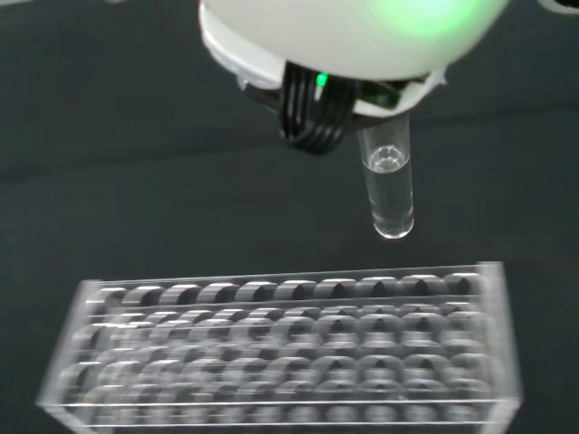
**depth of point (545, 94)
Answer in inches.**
Close to 19.8 inches.

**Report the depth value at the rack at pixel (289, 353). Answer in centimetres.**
Close to 38.1 centimetres.

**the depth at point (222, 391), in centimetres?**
It's 37.0 centimetres away.

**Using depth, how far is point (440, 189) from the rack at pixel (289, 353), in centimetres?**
Just about 18.4 centimetres.

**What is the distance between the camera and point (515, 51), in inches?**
About 21.4 inches from the camera.

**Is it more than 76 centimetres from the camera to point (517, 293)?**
nope

